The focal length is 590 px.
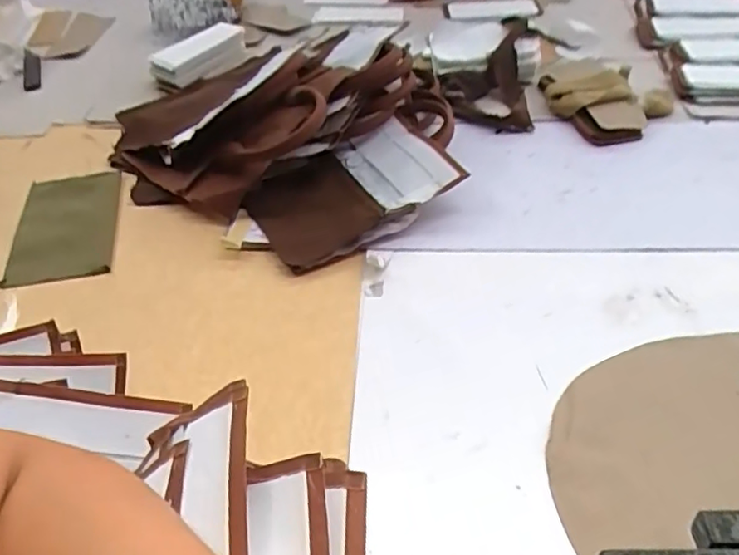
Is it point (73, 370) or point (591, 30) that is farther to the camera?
point (591, 30)

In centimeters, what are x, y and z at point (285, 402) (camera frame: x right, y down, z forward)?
(-7.1, 10.4, 49.4)

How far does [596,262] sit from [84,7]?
3.241 ft

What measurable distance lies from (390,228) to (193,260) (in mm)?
209

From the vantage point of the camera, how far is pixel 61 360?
44.6 cm

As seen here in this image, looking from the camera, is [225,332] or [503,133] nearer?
[225,332]

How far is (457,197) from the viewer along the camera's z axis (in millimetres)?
634

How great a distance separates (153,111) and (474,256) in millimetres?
490

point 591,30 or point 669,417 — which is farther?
point 591,30

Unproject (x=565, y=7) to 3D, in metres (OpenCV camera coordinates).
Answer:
(0.303, -0.416, 0.924)

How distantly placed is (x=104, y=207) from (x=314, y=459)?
52.5 cm

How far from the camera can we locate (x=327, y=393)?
1.620ft

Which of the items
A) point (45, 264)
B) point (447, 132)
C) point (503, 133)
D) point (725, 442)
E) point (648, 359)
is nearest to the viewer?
point (725, 442)

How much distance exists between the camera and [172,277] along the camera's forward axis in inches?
23.70

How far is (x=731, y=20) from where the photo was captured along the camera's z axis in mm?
876

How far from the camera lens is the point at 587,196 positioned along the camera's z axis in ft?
2.138

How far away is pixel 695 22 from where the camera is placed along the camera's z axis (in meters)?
0.876

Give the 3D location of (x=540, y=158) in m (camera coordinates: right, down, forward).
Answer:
(0.198, -0.138, 0.695)

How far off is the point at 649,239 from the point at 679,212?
0.054m

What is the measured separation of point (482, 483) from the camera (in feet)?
1.409

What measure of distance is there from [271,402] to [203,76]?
562 millimetres

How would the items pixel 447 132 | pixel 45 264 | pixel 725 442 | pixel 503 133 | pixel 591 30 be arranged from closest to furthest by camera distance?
pixel 725 442
pixel 45 264
pixel 447 132
pixel 503 133
pixel 591 30

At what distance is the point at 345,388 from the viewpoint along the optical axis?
49.3cm
